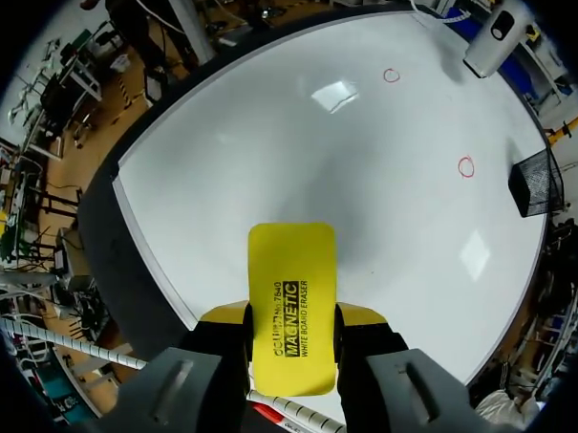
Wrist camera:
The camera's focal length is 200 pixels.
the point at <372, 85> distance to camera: 8 inches
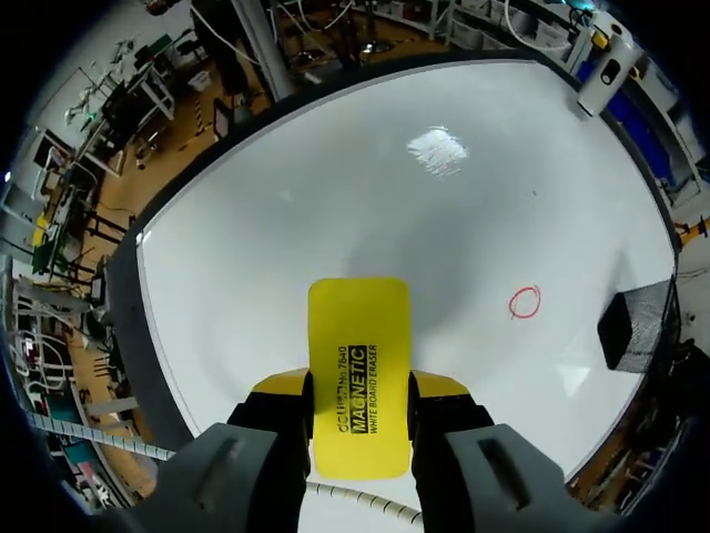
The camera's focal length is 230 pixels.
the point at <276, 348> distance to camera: 7 inches
